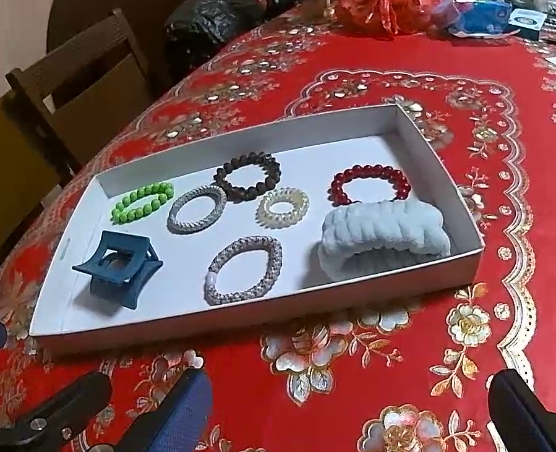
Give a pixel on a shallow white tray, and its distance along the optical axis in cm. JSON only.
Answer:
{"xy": [467, 258], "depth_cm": 21.3}

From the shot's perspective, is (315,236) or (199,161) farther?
(199,161)

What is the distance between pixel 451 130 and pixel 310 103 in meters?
0.183

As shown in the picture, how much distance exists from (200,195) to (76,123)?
2.095 feet

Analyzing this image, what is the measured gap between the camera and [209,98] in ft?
1.864

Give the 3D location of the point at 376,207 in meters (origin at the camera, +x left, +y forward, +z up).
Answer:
(-0.063, 0.239, 0.012)

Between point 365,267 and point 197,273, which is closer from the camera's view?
point 365,267

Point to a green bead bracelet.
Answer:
[142, 200]

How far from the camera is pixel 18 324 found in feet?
1.019

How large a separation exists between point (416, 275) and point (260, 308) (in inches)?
3.86

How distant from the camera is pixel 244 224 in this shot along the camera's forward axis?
323 millimetres

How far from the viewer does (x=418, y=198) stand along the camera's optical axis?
0.983 ft

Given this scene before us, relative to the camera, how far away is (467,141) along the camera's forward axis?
35.2cm

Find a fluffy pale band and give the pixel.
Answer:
(381, 239)

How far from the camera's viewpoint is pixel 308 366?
21.8cm

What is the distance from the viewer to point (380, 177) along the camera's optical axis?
0.329 metres

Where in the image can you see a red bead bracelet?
(369, 185)

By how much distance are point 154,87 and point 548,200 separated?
3.380ft

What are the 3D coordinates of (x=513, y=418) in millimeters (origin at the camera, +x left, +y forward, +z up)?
(-62, 79, -52)

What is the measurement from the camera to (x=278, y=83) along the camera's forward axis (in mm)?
550

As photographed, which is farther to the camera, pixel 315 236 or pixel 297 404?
pixel 315 236
